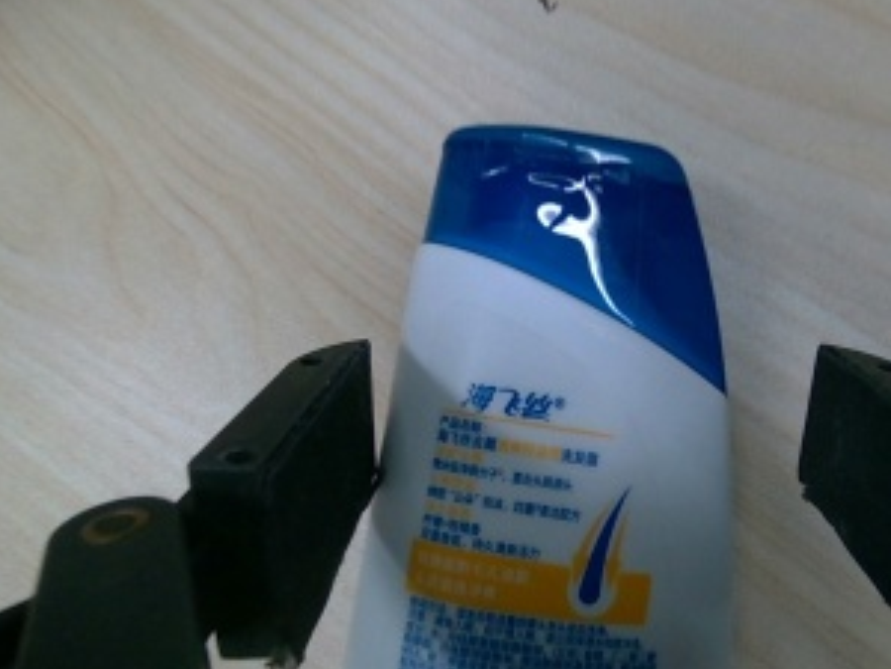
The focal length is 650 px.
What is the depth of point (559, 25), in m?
0.136
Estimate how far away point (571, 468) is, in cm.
9.2
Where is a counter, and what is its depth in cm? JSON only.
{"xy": [120, 275], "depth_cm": 13.7}
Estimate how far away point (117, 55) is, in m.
0.143
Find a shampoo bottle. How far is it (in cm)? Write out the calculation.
Pixel: (565, 468)
Edges: (393, 407), (726, 407)
Apparent size = 726 − 393 = 333 px
Actual size ≈ 5.1 cm
Depth = focal length × actual size / apparent size = 650 × 5.1 / 333 = 10.0 cm
